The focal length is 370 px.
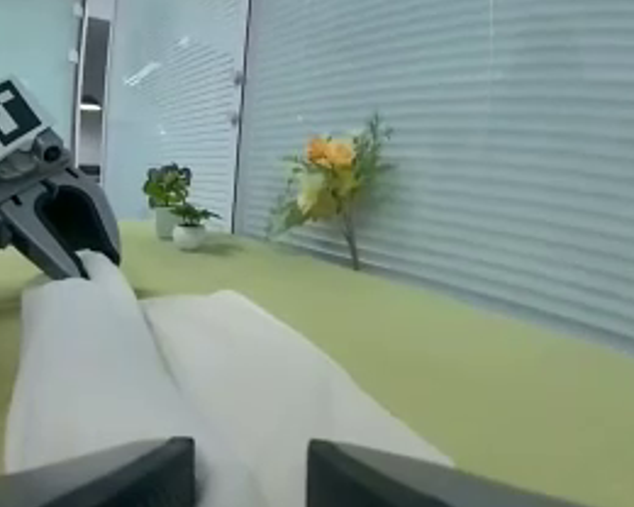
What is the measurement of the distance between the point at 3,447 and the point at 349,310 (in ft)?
1.14

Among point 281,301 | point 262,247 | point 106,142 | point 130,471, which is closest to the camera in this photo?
point 130,471

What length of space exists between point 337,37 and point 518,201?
0.42 metres

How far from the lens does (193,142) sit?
3.183 ft

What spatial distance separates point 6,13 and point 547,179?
2.89 meters

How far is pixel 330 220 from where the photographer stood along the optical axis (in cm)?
65.8

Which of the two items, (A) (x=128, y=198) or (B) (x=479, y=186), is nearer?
(B) (x=479, y=186)

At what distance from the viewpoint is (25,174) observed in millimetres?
257

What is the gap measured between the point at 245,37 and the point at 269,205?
0.42 metres

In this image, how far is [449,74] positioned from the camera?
51.0 centimetres

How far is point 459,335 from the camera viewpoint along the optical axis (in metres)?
0.38

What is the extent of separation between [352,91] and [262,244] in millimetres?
343

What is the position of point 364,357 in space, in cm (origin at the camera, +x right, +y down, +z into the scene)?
(4.1, 8.6, 30.3)

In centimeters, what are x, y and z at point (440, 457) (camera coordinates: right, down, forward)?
(6.6, 10.2, 17.4)

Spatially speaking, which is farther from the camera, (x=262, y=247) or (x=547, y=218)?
(x=262, y=247)

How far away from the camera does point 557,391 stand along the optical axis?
27.9 cm

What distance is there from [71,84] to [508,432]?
2.80 metres

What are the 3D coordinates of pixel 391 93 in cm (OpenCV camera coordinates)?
(12.6, -25.6, 57.7)

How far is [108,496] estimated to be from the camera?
0.191 ft

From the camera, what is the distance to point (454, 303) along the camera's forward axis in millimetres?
494

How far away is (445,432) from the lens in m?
0.21

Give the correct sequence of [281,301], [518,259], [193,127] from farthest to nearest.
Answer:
1. [193,127]
2. [518,259]
3. [281,301]

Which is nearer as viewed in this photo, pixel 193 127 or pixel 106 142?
pixel 193 127
